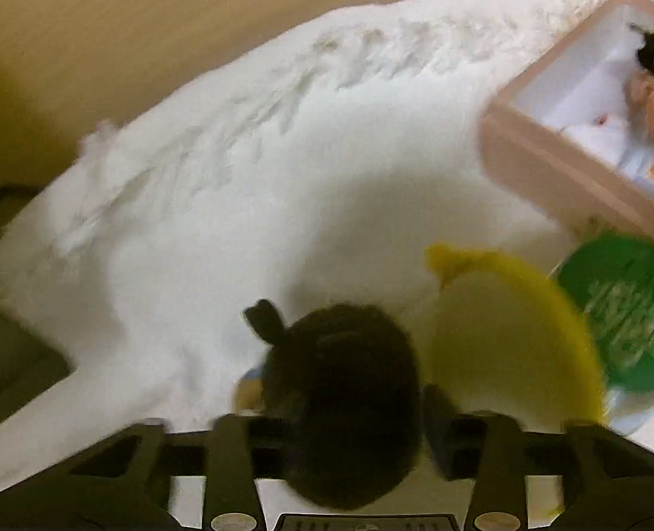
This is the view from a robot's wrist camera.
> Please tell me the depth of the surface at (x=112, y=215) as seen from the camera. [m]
It's roughly 0.251 m from the lens.
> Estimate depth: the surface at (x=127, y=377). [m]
I'd estimate 0.243 m.
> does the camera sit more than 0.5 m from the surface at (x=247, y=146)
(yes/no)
No
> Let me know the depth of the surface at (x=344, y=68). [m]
0.243 m or so.
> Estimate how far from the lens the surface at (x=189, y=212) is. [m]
That's 0.249 m.
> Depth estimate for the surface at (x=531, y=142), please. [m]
It's roughly 0.228 m from the lens.
